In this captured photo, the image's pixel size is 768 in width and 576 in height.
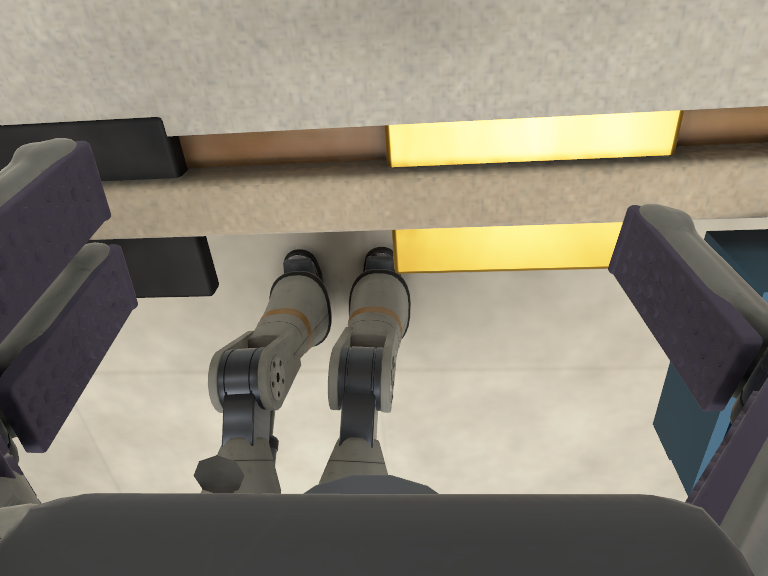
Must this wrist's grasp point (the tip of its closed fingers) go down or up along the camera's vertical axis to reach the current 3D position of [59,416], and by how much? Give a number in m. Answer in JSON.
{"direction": "down", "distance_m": 0.039}

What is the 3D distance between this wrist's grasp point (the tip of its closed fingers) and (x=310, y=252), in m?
1.01

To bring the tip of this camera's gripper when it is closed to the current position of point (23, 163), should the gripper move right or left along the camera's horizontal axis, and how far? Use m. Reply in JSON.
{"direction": "left", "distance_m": 0.066}

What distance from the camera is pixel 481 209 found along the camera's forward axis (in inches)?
10.02

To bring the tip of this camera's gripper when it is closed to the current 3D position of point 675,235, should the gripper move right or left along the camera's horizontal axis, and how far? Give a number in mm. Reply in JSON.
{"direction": "right", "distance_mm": 65}

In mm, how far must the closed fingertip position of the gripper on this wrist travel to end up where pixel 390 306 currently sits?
851

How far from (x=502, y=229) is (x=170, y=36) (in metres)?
0.17

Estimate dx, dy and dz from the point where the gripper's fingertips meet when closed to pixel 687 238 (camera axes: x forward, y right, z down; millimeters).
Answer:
(-18, 67, 3)

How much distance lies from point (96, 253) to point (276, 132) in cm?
15.1

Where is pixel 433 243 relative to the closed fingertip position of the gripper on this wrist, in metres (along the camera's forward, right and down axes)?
(0.144, 0.028, -0.009)

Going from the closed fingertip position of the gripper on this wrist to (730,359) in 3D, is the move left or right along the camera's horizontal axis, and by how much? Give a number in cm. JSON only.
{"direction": "right", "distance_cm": 6.2}

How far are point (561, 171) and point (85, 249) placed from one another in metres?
0.19

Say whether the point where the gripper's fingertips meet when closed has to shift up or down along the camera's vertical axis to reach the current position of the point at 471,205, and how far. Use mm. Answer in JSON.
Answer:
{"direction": "up", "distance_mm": 25}

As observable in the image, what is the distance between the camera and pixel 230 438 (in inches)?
29.42

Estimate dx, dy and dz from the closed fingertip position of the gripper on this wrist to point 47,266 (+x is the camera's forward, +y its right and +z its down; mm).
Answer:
(-29, -60, 9)

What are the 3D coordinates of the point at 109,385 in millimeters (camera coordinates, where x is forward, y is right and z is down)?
(1379, -693, 246)

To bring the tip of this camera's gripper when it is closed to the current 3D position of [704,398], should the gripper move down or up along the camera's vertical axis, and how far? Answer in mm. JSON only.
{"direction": "down", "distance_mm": 34}

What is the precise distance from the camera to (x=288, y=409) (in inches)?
54.50

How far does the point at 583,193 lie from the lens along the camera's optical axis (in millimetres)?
247

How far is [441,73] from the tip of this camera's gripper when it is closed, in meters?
0.13
